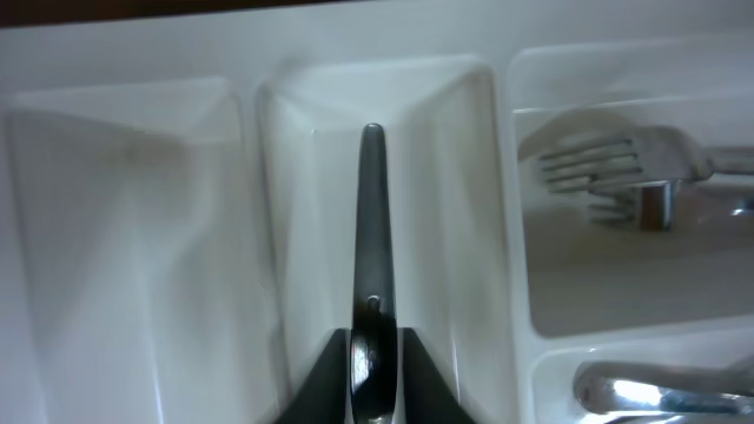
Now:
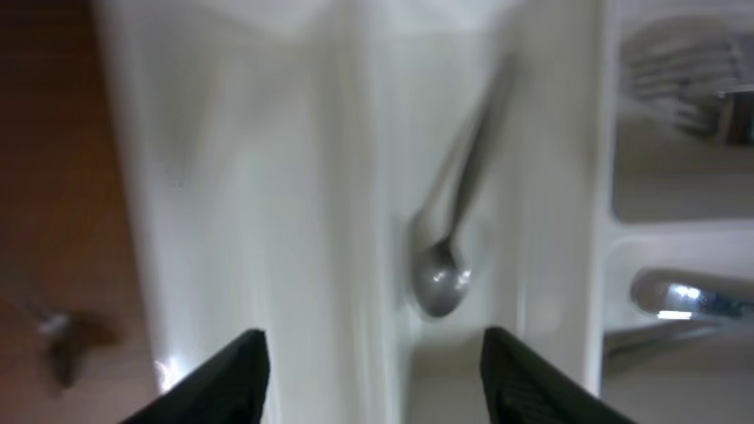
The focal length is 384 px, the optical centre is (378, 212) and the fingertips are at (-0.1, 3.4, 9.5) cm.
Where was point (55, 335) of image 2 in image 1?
out of view
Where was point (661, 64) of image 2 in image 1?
[571, 156]
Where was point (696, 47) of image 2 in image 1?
[601, 140]
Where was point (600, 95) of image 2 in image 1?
[505, 202]
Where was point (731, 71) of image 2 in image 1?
[634, 166]
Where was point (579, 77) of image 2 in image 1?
[485, 181]
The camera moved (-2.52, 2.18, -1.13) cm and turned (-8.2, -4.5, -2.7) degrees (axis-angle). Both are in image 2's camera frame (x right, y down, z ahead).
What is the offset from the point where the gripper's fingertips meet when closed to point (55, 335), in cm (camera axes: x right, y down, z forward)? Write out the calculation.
Same point in image 1: out of view, so can't triangulate
Depth ≈ 21.6 cm
Right of the camera ≈ -18.5 cm
Down from the camera ≈ 7.0 cm
Offset = (right, down, depth) - fingertips = (-18.5, 7.0, 21.6) - (-0.1, 3.4, 9.5) = (-18.4, 3.6, 12.1) cm
Between the fingers? no
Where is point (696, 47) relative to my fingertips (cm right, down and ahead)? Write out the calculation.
Same point in image 1: (601, 140)
Lens distortion: small
Without the rotation = (601, 140) rotated by (8.2, 4.5, 2.7) degrees = (658, 88)
Disparity in y = 88 - 47 = 41 px
Pixels from centre = 88 - 212 = -124 px
Depth = (focal length · move down - pixels from centre · move ahead) / disparity = (384 · 2.18 - (-124) · (-1.13)) / 41 = (837.12 - 140.12) / 41 = 697 / 41 = 17.0 cm
Right of the camera ≈ 14.3 cm
Down from the camera ≈ -7.4 cm
Offset = (right, down, depth) - fingertips = (14.3, -7.4, 17.0) - (-0.1, 3.4, 9.5) = (14.4, -10.8, 7.5) cm
Between the fingers? no
